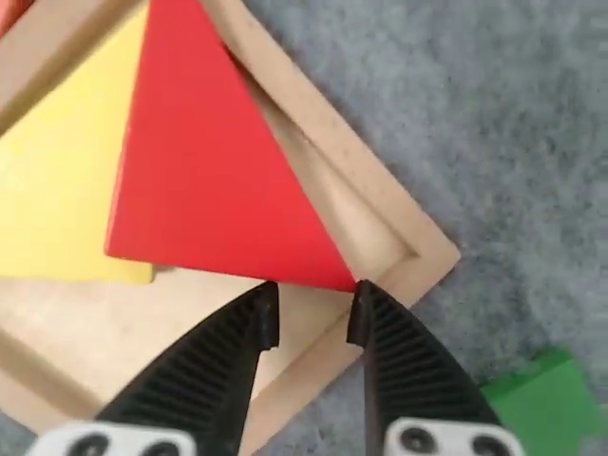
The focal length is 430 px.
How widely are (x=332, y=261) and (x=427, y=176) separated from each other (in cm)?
3.9

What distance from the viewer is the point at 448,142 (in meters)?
0.126

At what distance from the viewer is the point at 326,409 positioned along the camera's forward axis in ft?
0.464

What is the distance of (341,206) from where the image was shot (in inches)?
4.88

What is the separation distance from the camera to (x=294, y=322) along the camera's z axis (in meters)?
0.131

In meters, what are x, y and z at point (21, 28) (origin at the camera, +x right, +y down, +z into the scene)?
(-0.070, -0.048, 0.102)

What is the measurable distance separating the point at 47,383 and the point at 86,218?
0.164ft

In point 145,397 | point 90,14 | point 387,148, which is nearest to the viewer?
point 145,397

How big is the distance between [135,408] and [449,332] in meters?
0.099

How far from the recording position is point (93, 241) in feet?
0.371

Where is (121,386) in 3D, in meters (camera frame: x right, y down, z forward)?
(-0.057, 0.047, 0.128)

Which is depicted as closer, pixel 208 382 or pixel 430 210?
pixel 208 382

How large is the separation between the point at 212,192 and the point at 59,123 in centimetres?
4.1

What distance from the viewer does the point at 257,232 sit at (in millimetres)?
112

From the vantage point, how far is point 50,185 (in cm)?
10.9

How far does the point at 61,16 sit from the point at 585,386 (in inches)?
7.35

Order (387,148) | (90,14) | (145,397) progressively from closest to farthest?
(145,397)
(90,14)
(387,148)

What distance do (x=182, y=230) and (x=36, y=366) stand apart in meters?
0.061

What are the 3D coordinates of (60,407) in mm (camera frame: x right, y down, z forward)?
(-72, 51, 121)

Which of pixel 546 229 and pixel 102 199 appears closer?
pixel 102 199

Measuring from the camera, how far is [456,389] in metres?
0.087

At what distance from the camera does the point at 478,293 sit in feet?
0.457

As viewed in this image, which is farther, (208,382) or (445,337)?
(445,337)
